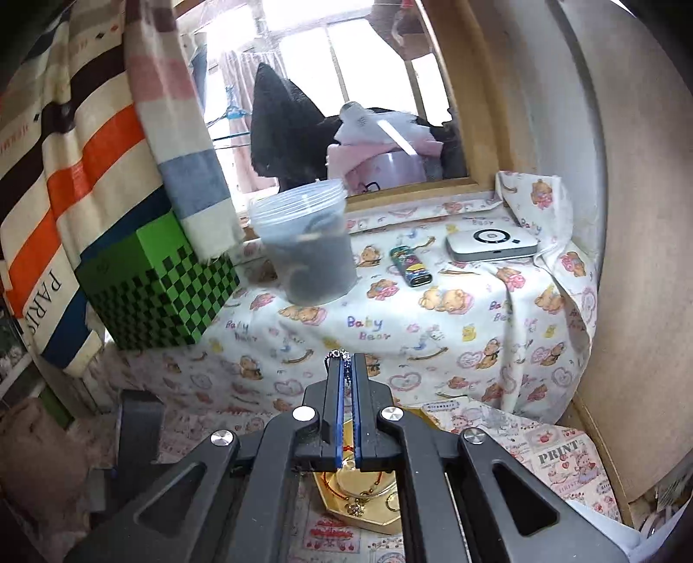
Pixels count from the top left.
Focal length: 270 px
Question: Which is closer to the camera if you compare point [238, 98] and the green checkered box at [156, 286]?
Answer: The green checkered box at [156, 286] is the nearer one.

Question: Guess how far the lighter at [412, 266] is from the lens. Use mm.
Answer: The camera is 250 mm from the lighter at [412, 266].

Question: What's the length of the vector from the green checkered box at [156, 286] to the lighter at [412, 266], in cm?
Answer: It's about 25.0 cm.

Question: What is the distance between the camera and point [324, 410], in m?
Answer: 0.085 m from the camera.

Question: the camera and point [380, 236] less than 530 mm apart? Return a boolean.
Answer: true

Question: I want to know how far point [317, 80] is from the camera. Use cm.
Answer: Looks like 58.7 cm.

